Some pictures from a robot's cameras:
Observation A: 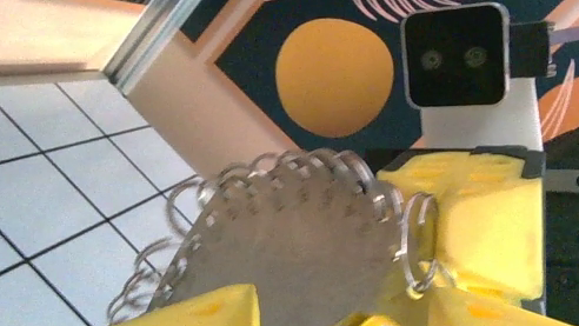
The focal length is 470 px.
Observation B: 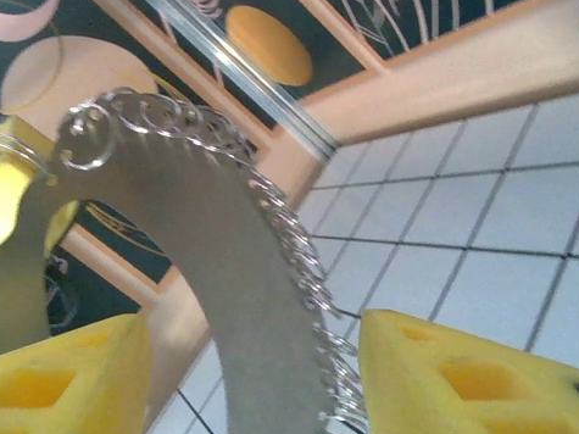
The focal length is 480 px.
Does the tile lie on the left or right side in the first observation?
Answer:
Left.
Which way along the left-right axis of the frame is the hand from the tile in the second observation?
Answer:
Left.
